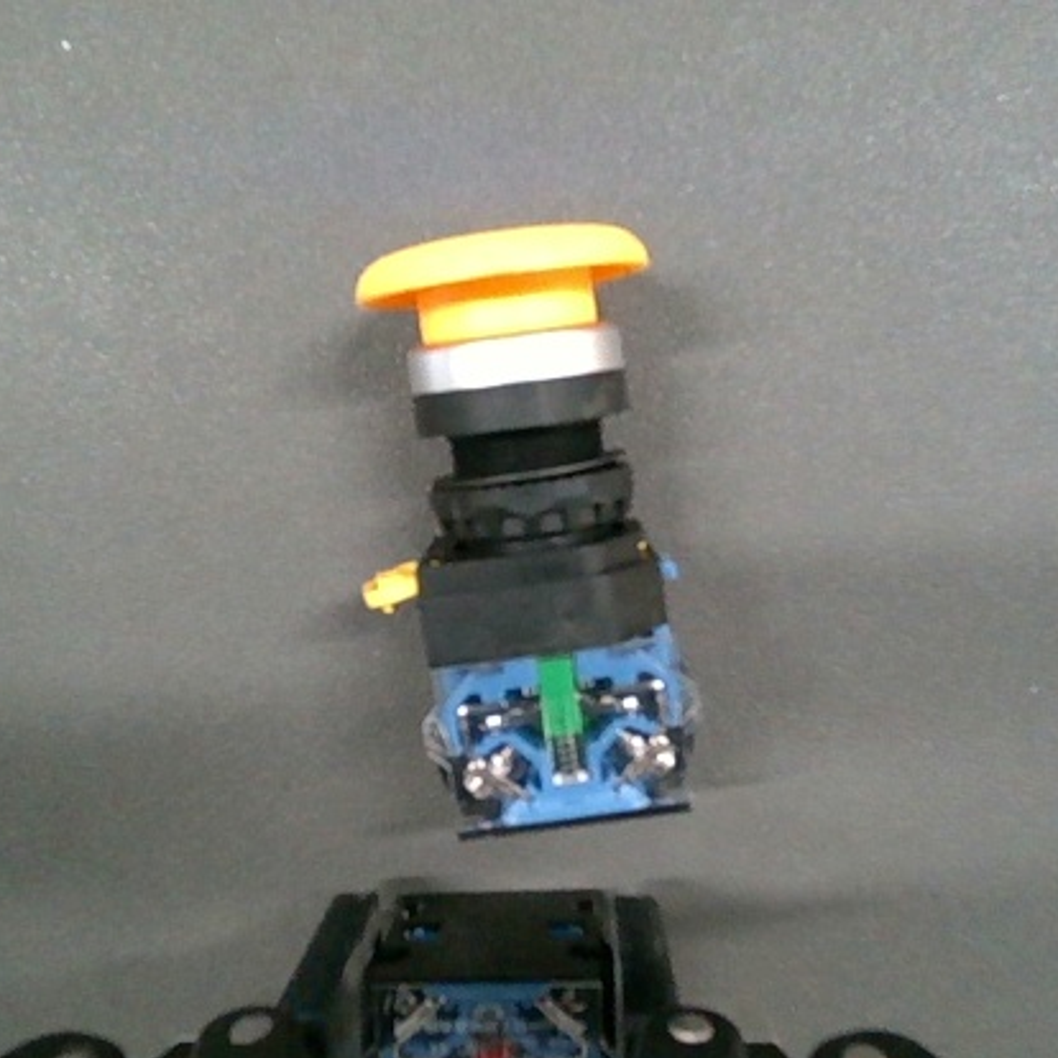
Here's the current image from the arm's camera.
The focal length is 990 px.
Determine the physical width of the yellow-capped button at pixel (522, 279).
approx. 12 millimeters
real length of the yellow-capped button at pixel (522, 279)?
approx. 37 millimeters
